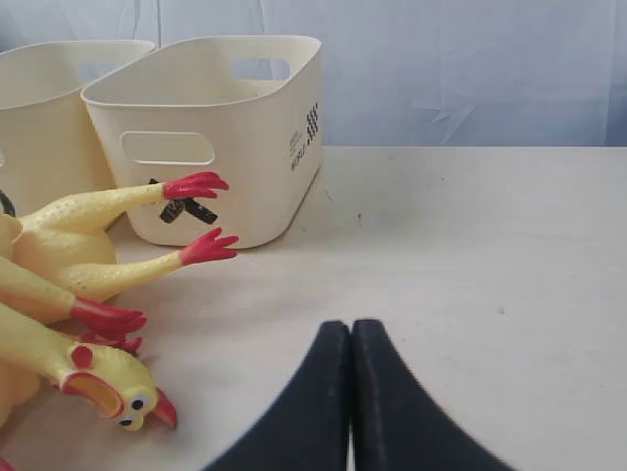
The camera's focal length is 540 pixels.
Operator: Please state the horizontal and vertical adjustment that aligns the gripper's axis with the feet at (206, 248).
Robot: 10.3 centimeters to the left and 9.1 centimeters down
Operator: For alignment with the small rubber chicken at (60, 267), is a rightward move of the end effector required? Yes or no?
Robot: no
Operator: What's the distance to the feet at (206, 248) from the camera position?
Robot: 40.0 centimeters
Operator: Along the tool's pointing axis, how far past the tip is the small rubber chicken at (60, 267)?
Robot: 25.6 centimeters
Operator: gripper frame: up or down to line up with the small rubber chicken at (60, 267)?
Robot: down
